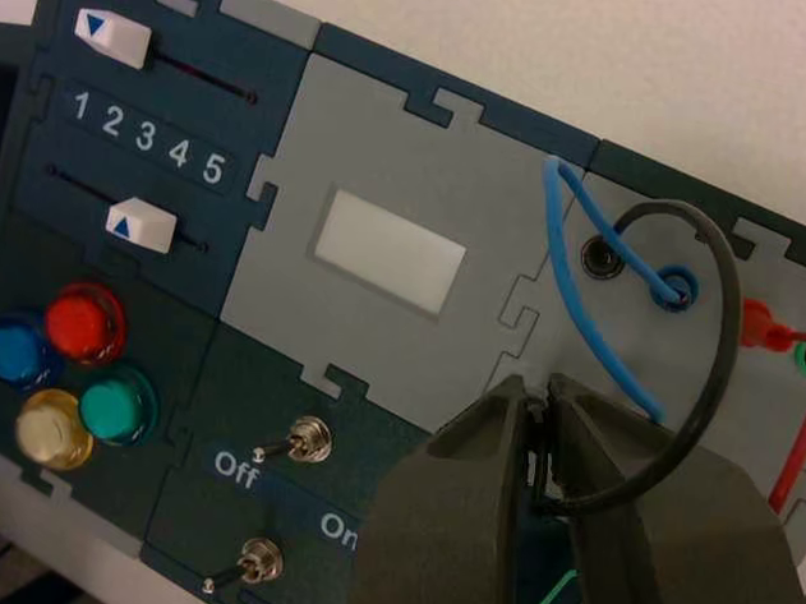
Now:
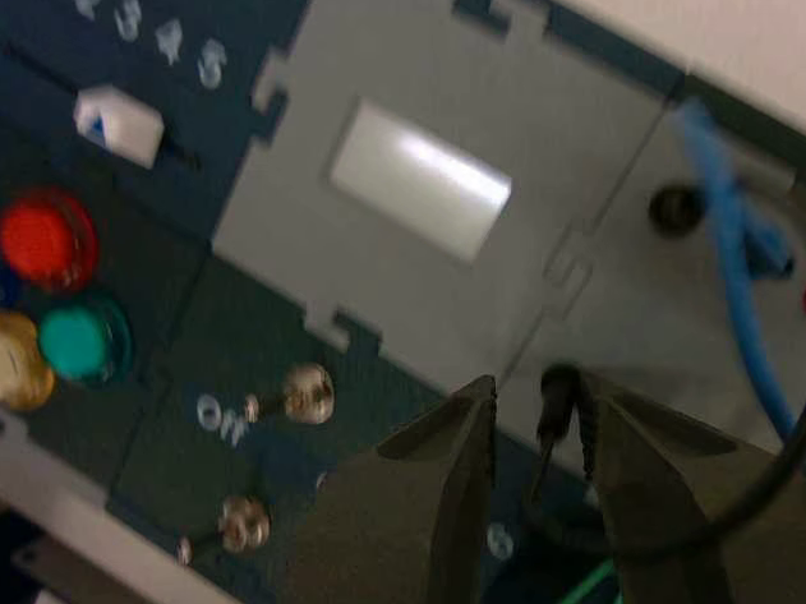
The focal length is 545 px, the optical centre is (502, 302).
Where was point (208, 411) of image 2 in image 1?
[224, 460]
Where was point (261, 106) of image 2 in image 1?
[254, 193]
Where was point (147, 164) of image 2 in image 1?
[163, 250]
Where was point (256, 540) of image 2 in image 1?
[270, 576]
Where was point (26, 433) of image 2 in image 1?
[70, 492]
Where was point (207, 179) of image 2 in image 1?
[214, 261]
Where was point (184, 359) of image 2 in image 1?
[202, 417]
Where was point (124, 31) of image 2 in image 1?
[141, 143]
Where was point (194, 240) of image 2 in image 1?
[205, 315]
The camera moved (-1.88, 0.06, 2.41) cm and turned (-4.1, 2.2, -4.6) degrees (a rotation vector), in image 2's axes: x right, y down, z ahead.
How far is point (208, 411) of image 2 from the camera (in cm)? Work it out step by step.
In image 1: (224, 460)
Lens distortion: small
With the camera's turn undone = (224, 460) rotated by (4.1, -2.2, 4.6) degrees = (192, 398)
Shift in x = 192 - 208 = -16 px
Pixels from centre = 192 - 502 = -310 px
Depth = (focal length * move right - pixels from centre * move ahead) / shift = (545 * (-1.88) - (-310) * 2.41) / (-16) = (-1024.6 - (-747.1)) / (-16) = -277.5 / (-16) = 17.3 cm
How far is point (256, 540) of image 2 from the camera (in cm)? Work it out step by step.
In image 1: (270, 576)
Lens distortion: small
With the camera's turn undone = (270, 576) rotated by (4.1, -2.2, 4.6) degrees = (233, 513)
Shift in y = 513 - 540 = -27 px
Pixels from centre = 513 - 302 = 211 px
Depth = (focal length * move down - pixels from centre * move ahead) / shift = (545 * 0.06 - 211 * 2.41) / (-27) = (32.7 - 508.51) / (-27) = -475.81 / (-27) = 17.6 cm
